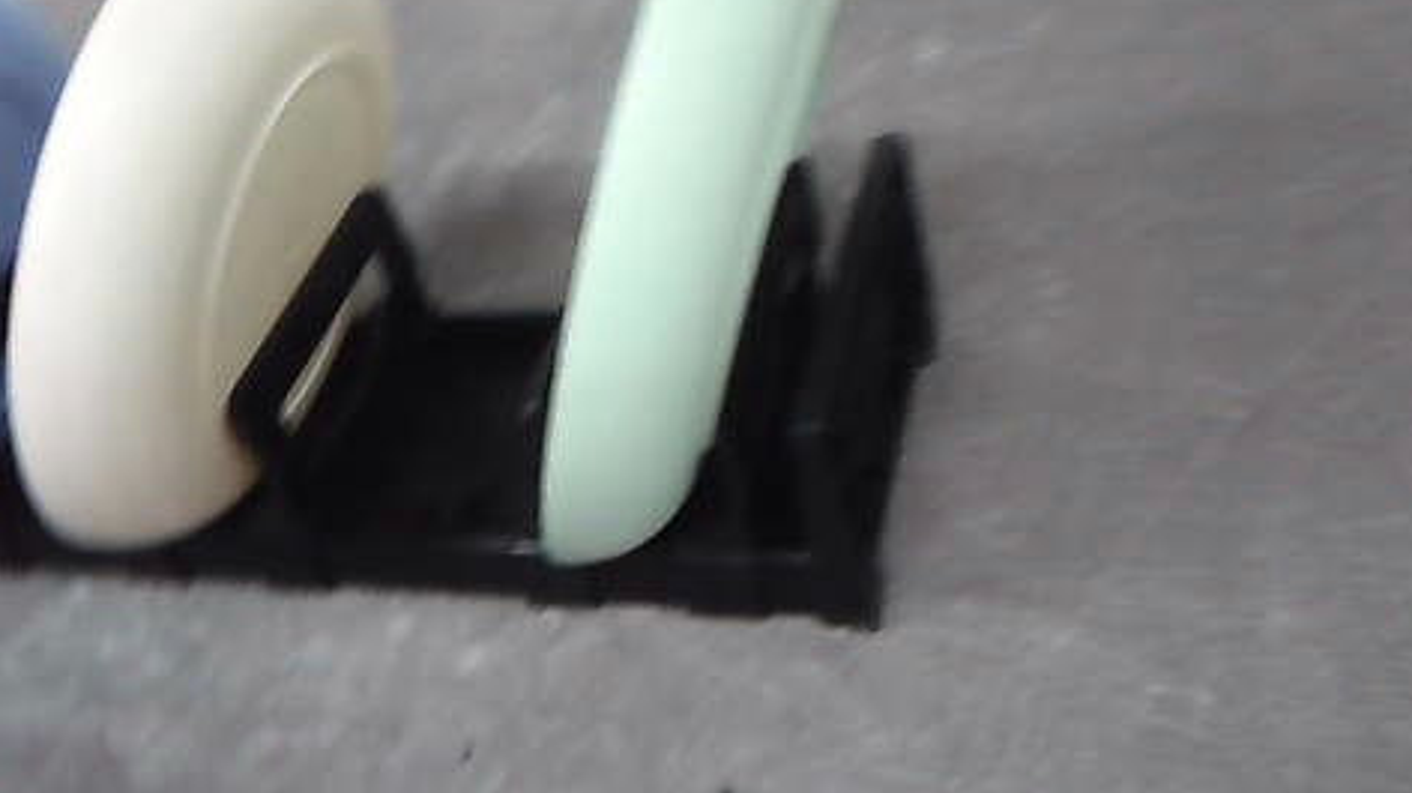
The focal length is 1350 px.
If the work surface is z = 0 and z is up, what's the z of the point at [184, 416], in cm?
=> 8.9 cm
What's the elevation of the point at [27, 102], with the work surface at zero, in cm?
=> 11.8 cm
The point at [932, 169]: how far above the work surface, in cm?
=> 0.0 cm
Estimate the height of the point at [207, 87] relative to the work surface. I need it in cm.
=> 15.7 cm
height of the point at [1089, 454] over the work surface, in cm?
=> 0.0 cm
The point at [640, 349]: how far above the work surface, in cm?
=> 12.5 cm
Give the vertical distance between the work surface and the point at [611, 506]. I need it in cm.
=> 8.0 cm
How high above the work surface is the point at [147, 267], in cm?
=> 13.3 cm
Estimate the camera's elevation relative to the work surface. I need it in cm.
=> 29.4 cm
